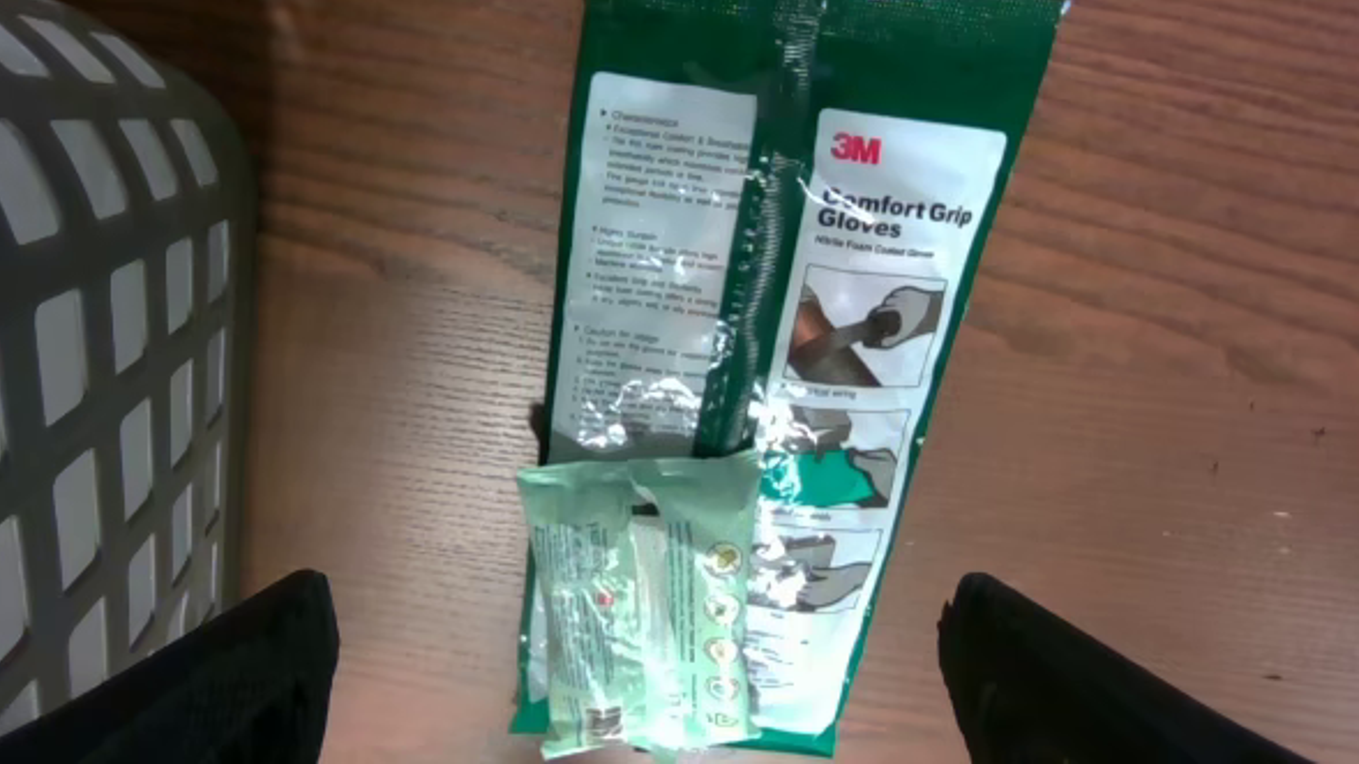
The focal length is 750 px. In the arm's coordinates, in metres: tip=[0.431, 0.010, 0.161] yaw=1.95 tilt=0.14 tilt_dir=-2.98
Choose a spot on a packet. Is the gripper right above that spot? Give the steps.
Packet: at (808, 75)
Spot straight below the gripper: (613, 298)
Error right in the picture ≈ 0.058 m
Error up in the picture ≈ 0.070 m
Picture right, in the arm's axes = (cos(yaw), sin(yaw)) = (cos(1.95), sin(1.95)) = (-0.370, 0.929)
Picture up, in the arm's axes = (-sin(yaw), cos(yaw)) = (-0.929, -0.370)
Move = error right × picture right + error up × picture up = 0.058 × (-0.370, 0.929) + 0.070 × (-0.929, -0.370) = (-0.086, 0.028) m
Goal = tip + move = (0.431, 0.010) + (-0.086, 0.028) = (0.345, 0.038) m
Length of the move = √((-0.086)² + 0.028²) = 0.090 m
Lined up (within 0.02 m)? 0.090 ≥ 0.02, so no
